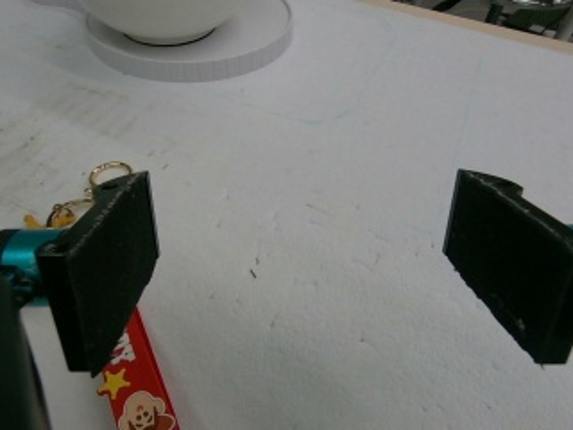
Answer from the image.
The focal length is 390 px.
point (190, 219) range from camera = 7.7 in
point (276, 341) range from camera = 6.3 in
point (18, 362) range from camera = 2.0 in
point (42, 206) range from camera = 7.6 in
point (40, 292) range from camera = 2.9 in
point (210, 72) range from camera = 10.7 in
